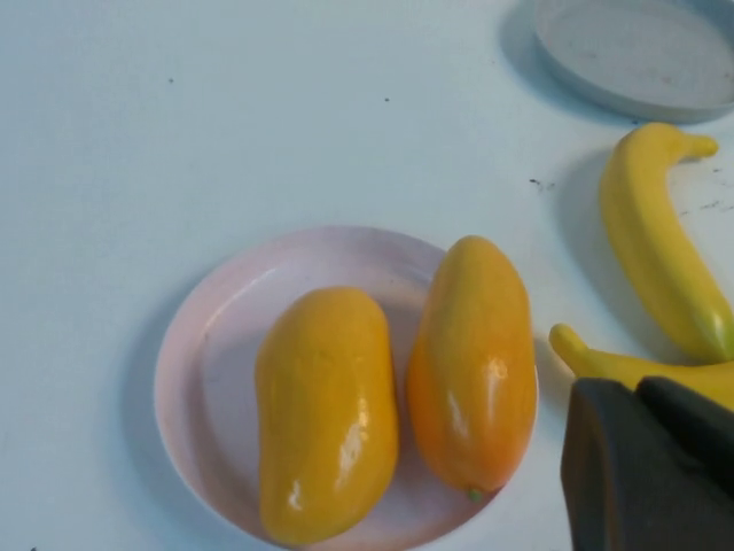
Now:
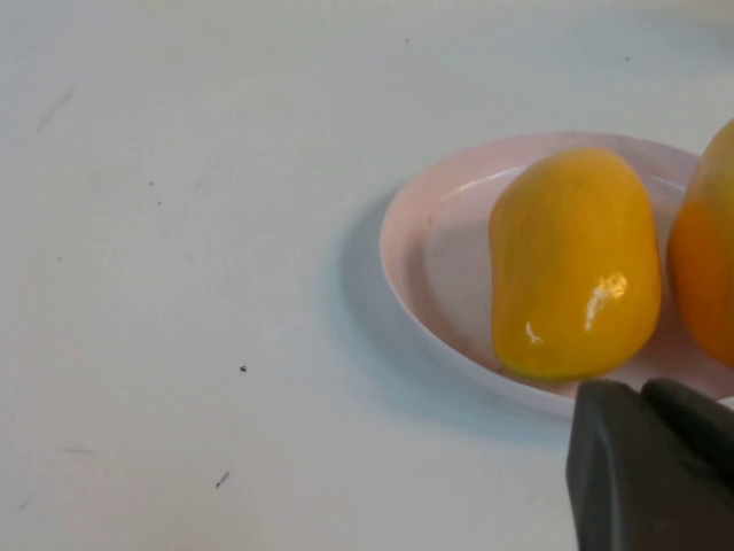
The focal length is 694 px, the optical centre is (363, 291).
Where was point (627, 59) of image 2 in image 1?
[385, 102]
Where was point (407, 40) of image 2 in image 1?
[171, 85]
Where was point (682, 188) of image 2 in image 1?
[427, 279]
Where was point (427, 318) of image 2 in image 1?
[209, 459]
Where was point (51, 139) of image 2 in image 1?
out of view
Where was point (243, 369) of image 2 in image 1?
[37, 548]
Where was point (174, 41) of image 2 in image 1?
out of view
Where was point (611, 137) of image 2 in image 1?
[366, 229]
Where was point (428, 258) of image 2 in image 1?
[208, 384]
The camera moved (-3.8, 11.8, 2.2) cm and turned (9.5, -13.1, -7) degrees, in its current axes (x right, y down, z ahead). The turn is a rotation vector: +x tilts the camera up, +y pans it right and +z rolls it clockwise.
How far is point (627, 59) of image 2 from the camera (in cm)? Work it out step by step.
Same point in image 1: (385, 102)
Lens distortion: small
With the camera's turn undone = (385, 102) rotated by (-9.5, 13.1, 7) degrees = (561, 231)
Shift in y = 231 - 59 = 172 px
Pixels from centre = 231 - 291 = -60 px
Depth = (focal length × move down - pixels from centre × move ahead) / shift = (694 × 11.8 - (-60) × 2.2) / 172 = (8189.2 - (-132)) / 172 = 8321.2 / 172 = 48.4 cm
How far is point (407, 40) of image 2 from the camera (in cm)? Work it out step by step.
Same point in image 1: (171, 85)
Lens distortion: small
With the camera's turn undone = (171, 85) rotated by (-9.5, 13.1, 7) degrees = (356, 199)
Shift in y = 199 - 40 = 159 px
Pixels from centre = 199 - 291 = -92 px
Depth = (focal length × move down - pixels from centre × move ahead) / shift = (694 × 11.8 - (-92) × 2.2) / 159 = (8189.2 - (-202.4)) / 159 = 8391.6 / 159 = 52.8 cm
